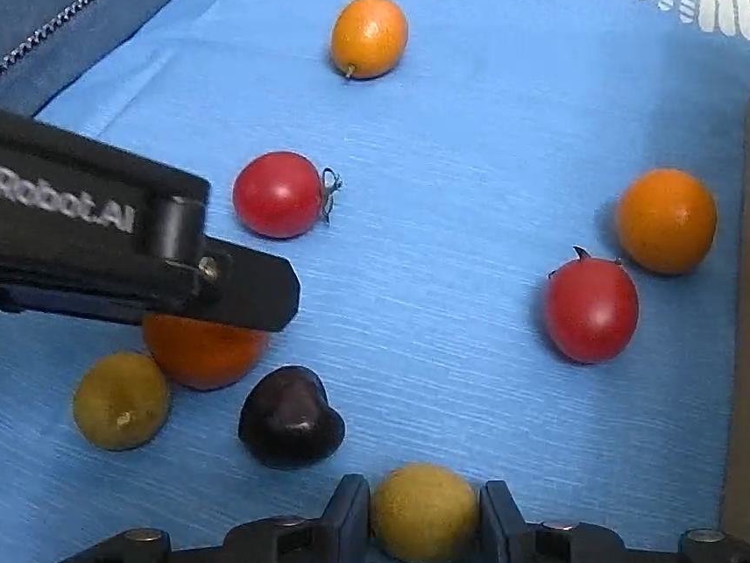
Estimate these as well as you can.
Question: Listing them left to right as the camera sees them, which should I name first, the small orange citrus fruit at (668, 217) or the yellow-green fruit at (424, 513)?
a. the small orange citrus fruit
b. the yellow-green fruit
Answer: b

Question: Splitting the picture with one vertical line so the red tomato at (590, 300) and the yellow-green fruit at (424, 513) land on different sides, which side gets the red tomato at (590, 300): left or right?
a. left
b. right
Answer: b

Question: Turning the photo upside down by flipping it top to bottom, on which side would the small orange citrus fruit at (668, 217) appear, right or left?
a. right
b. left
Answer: a

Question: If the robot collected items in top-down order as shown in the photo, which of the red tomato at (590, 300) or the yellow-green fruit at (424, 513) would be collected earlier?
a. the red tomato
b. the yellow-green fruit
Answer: a

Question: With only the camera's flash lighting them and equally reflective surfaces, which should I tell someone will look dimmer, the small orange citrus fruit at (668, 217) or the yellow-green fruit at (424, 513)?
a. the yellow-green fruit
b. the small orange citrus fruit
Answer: b

